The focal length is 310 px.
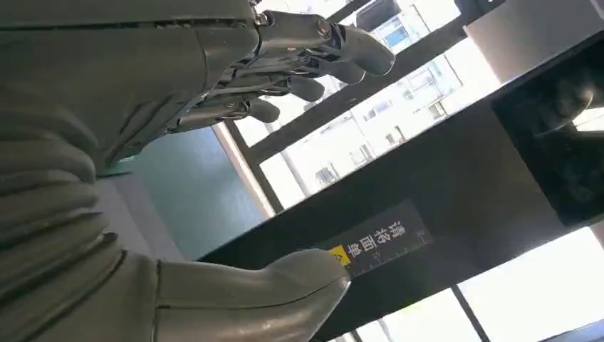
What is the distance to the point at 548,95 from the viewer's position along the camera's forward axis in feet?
0.84

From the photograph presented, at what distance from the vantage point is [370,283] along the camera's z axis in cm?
28.2

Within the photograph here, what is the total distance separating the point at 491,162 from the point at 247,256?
0.25m

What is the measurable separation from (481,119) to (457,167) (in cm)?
4.7

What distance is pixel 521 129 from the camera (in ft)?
0.86

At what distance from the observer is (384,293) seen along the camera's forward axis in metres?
0.28

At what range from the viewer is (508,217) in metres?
0.26

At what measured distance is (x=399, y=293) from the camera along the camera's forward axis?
0.28 meters

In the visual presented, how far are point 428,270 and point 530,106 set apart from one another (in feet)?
0.55

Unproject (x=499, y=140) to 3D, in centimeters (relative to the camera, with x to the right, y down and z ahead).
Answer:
(16.7, -2.8, 26.4)

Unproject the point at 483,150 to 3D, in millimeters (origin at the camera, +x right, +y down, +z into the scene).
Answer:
(155, -19, 266)

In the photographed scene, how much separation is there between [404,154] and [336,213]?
8.3 cm

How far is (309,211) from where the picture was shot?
0.30 meters

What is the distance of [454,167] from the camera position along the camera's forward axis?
0.887 feet

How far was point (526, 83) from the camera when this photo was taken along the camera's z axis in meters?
0.26

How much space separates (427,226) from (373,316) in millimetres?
98

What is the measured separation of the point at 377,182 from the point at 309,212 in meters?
0.07

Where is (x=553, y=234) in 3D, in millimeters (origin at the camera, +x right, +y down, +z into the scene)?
(206, 52, 253)
